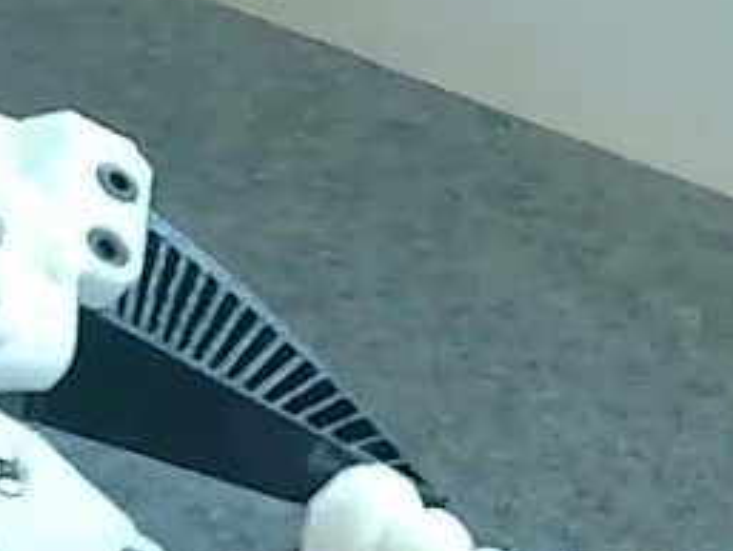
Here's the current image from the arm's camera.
Q: the point at (514,75) or the point at (343,275) nearer to camera
Reply in plain English.
A: The point at (343,275) is nearer.
Q: Could you work out the distance between the point at (514,75) and the point at (343,275)? Reply in plain English.
A: Roughly 165 mm in a straight line.
Q: If I'm looking through this camera, how far away is the point at (29,284)? Reply in plain English.
A: It's about 136 mm away.
Q: Looking at this photo, what's the depth of the point at (412,352)? Reply in plain English.
A: Maybe 451 mm.
